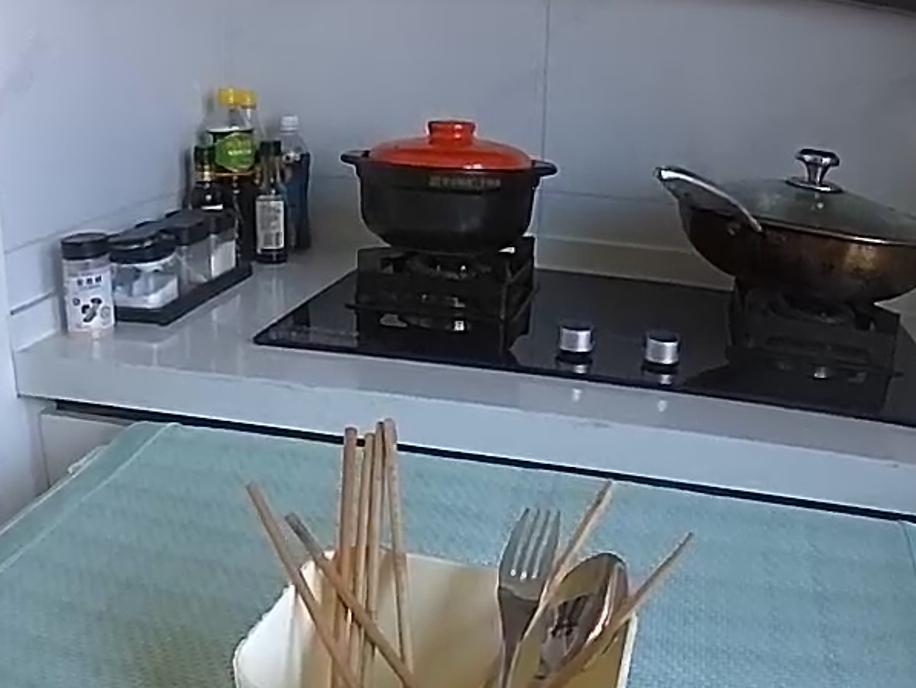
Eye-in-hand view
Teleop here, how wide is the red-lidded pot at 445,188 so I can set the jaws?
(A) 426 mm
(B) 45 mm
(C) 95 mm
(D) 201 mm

(D) 201 mm

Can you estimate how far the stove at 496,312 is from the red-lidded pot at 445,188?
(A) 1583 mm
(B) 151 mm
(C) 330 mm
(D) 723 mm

(B) 151 mm

